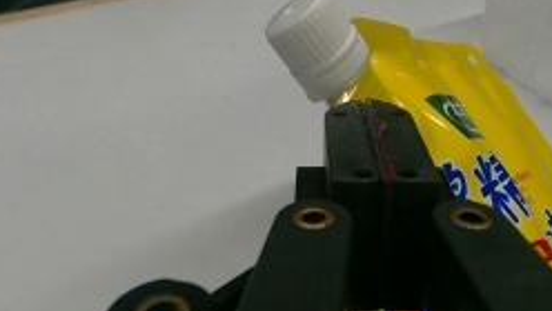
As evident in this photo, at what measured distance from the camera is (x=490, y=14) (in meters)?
0.337

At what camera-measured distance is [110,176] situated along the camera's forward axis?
278 mm

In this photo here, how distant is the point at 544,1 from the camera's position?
1.243 ft

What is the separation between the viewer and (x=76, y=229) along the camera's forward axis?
9.90 inches

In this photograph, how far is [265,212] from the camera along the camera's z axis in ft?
0.845

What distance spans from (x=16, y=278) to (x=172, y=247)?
68 mm

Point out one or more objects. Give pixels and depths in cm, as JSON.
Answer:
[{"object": "white screw cap", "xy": [319, 45], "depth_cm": 10.0}]

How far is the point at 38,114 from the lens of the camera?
0.319m

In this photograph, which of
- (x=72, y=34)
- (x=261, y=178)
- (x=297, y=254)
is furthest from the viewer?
(x=72, y=34)

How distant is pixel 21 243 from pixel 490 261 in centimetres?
24.0

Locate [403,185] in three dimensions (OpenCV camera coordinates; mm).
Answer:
(20, 5, 76)

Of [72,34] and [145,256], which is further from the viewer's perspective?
[72,34]

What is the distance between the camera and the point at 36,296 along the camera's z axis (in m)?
0.226

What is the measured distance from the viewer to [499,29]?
33.5cm

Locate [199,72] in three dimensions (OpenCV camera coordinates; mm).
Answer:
(-55, -61, 353)

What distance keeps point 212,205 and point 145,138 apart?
0.071 metres

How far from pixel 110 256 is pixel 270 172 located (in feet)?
0.304
